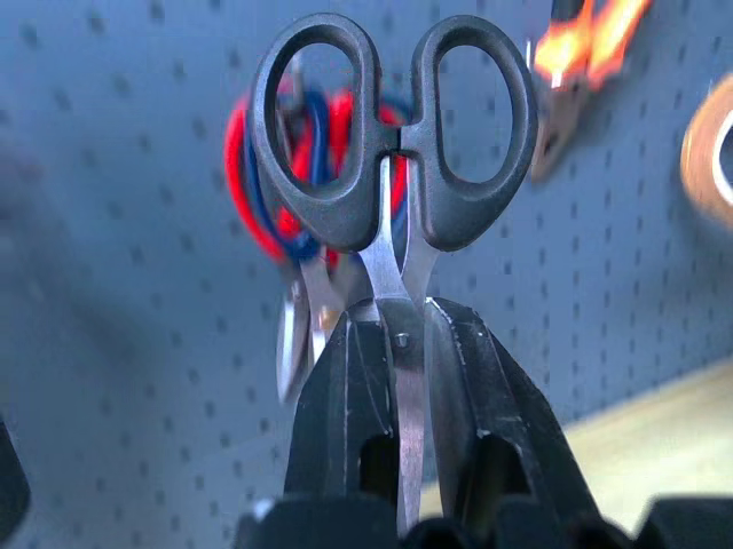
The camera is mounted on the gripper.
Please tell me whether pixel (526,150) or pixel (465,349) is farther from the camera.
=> pixel (526,150)
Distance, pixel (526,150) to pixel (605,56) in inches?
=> around 5.9 inches
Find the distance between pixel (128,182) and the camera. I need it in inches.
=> around 8.0 inches
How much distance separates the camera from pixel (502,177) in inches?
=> around 4.0 inches
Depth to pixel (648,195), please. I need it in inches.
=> around 11.2 inches
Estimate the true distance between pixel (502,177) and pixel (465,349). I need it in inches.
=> around 1.7 inches
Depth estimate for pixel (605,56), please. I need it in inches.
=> around 8.3 inches
